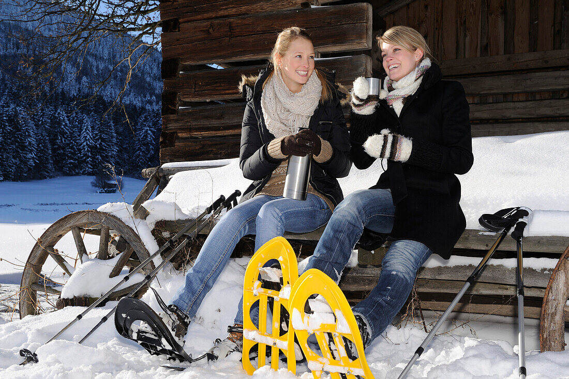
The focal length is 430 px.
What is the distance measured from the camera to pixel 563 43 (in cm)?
623

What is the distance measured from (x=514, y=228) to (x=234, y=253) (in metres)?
2.23

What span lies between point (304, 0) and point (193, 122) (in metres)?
2.17

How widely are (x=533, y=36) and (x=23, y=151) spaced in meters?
41.1

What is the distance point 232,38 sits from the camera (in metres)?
5.41

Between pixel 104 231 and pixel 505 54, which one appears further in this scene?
pixel 505 54

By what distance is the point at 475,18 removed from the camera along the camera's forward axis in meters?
6.76

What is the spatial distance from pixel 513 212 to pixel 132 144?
41.5 m

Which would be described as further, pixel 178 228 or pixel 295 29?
pixel 178 228

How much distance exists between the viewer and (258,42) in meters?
5.25

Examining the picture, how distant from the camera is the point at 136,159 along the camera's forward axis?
40.1 metres

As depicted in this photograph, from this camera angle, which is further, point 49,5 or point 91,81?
point 91,81

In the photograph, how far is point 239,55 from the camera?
5.37m

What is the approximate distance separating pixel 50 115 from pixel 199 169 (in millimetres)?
38681

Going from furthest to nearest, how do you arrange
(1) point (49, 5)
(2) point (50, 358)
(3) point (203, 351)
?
(1) point (49, 5) → (3) point (203, 351) → (2) point (50, 358)

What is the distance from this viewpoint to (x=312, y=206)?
2766 mm

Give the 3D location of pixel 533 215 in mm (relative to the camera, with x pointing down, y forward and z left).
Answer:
(156, 2598, -1490)

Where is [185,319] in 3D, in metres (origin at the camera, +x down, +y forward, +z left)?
(0.71, 2.38, 0.54)

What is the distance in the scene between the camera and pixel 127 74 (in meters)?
8.65

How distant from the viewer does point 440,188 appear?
96.9 inches

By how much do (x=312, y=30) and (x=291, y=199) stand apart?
114 inches

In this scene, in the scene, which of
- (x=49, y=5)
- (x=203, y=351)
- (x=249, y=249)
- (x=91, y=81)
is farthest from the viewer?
(x=91, y=81)

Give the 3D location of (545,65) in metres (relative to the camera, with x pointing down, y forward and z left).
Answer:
(-1.78, 6.23, -3.75)
